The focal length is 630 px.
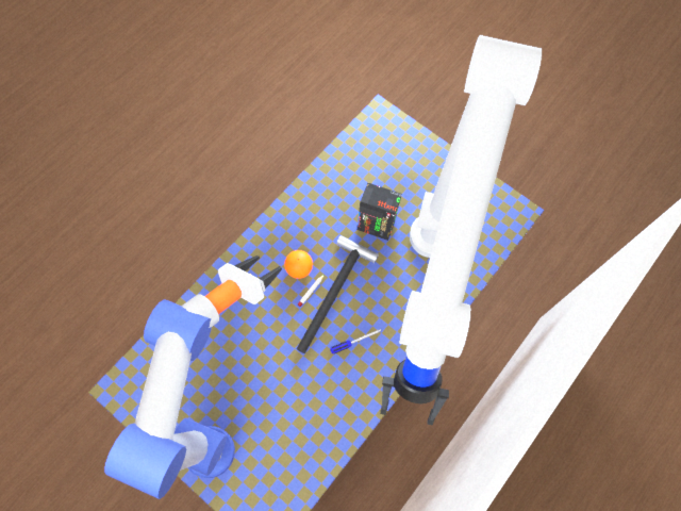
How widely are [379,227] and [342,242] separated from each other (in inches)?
4.15

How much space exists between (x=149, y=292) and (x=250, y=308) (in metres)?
0.795

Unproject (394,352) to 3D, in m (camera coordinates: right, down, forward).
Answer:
(0.133, 0.241, 1.553)

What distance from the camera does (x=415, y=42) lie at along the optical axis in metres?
2.674

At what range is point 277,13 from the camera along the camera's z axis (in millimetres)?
2711

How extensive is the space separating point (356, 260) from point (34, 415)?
49.33 inches

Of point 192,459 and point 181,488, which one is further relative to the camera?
point 181,488

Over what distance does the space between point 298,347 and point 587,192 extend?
1.472 metres

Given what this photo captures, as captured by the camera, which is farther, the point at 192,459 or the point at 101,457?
the point at 101,457

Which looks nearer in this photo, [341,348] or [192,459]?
[192,459]

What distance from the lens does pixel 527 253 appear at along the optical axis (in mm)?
2329

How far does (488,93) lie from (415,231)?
0.712 meters

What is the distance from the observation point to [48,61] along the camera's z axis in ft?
8.498

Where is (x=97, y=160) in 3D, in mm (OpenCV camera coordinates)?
(-937, -367, 2428)

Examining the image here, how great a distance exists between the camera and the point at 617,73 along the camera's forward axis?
2.639 m

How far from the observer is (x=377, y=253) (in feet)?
5.330

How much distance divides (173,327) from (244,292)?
0.159 m

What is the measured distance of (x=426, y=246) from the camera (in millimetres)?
1622

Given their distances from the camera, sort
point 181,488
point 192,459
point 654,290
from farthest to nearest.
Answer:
point 654,290
point 181,488
point 192,459

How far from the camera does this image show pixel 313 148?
247.1 cm

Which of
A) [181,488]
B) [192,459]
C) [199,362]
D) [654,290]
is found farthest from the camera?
[654,290]

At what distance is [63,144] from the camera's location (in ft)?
8.038

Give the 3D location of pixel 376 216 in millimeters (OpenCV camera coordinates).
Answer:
(89, -96, 1558)
